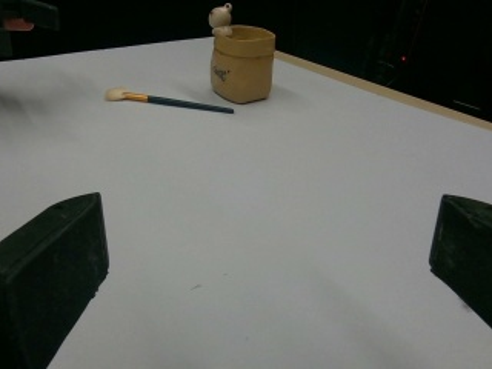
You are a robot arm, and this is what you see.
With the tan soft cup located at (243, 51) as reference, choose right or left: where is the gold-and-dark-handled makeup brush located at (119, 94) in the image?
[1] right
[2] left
[2]
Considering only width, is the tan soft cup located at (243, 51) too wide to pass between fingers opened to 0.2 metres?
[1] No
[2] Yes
[1]
